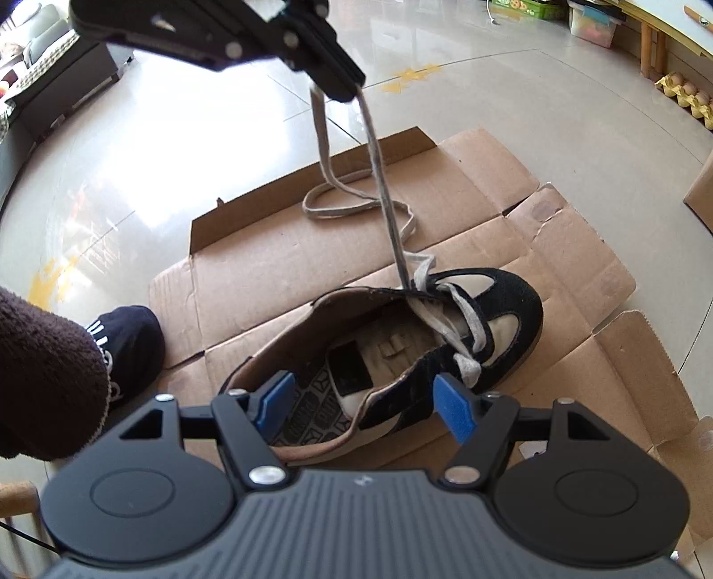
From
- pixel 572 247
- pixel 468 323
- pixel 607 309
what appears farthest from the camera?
pixel 572 247

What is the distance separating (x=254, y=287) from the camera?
312 mm

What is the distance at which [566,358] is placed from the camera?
246mm

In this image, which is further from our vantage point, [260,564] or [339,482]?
[339,482]

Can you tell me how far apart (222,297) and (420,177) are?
9.86 inches

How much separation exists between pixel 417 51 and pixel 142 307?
68.4cm

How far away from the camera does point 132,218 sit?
40.0cm

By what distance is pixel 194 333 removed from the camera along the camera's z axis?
0.970 ft

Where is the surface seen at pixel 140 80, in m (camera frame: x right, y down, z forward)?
(-0.835, -0.799, 0.804)

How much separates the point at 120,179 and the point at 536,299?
670 millimetres

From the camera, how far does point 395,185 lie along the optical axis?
354 mm

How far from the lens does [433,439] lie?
23.2 centimetres

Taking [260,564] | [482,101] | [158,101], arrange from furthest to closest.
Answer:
[158,101] → [482,101] → [260,564]

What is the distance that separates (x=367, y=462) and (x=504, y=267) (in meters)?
0.21

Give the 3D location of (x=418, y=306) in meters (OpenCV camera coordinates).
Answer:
(0.031, 0.005, 0.203)

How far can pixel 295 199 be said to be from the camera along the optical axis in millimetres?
356

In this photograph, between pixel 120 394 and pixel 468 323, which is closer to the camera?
pixel 468 323

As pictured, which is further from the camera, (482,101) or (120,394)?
(482,101)

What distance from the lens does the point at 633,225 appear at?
0.30m

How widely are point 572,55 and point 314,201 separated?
82.2cm

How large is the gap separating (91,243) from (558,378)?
2.116 feet

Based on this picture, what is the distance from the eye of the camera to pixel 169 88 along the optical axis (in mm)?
658

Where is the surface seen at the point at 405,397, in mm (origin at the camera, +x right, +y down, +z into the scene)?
(20, 51, 165)
